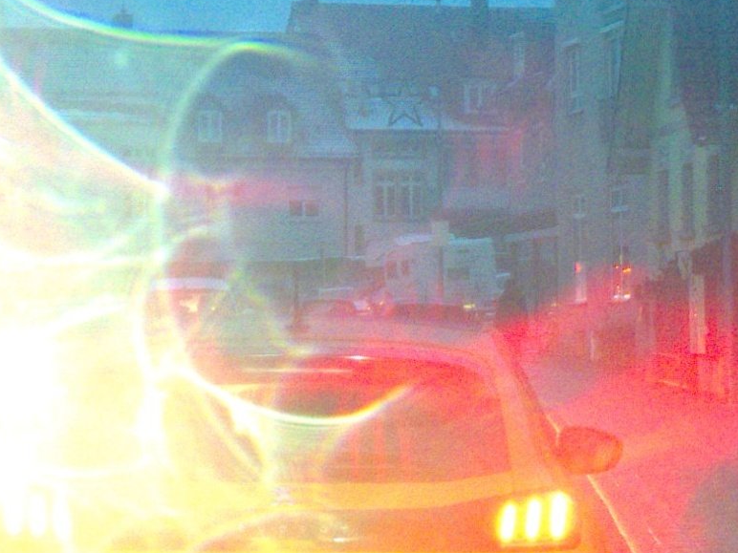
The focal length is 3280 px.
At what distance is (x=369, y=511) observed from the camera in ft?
25.4

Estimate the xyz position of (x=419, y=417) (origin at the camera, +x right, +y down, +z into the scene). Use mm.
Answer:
(119, 334, 7792)

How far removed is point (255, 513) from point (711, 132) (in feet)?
164

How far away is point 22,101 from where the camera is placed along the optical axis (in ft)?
161

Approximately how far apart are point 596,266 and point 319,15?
6633cm

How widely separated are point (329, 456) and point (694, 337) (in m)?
42.3

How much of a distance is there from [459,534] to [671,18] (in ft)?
170

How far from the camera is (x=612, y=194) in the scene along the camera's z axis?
71.9 m

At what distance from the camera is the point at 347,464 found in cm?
779

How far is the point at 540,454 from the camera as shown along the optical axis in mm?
7994

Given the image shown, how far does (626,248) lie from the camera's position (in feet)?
233

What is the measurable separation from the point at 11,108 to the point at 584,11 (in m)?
28.2

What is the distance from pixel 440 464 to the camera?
769 centimetres

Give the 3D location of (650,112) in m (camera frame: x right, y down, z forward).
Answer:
(5.14, -2.98, 59.85)

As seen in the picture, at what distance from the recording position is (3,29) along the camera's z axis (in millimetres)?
48957

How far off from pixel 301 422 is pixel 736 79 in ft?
152

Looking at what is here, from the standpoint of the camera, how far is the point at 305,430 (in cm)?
792

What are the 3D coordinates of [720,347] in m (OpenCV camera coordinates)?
(4.53, 0.90, 42.12)
